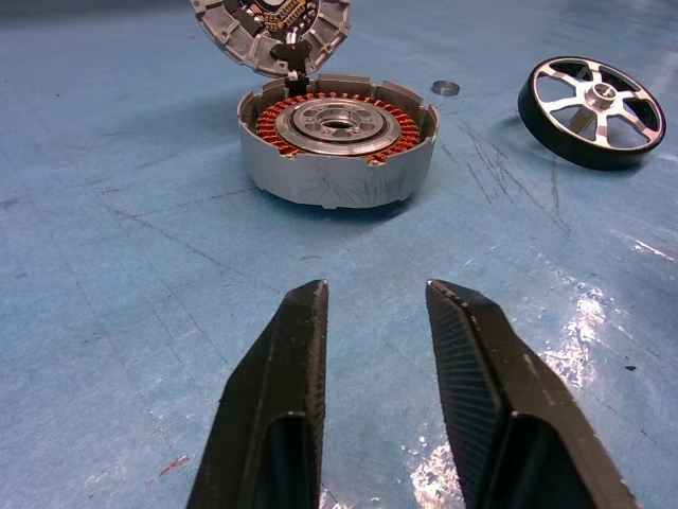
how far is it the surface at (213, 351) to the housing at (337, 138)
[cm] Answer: 10.7 cm.
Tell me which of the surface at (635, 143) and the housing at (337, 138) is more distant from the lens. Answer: The surface at (635, 143).
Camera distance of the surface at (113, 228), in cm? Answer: 17.5 cm.
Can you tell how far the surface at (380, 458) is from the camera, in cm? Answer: 11.3 cm.
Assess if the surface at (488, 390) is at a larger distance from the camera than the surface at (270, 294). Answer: No.
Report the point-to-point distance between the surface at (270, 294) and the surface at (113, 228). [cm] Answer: 7.8 cm.
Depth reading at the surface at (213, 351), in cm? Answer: 13.4 cm.
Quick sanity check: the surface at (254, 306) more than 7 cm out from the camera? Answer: Yes.
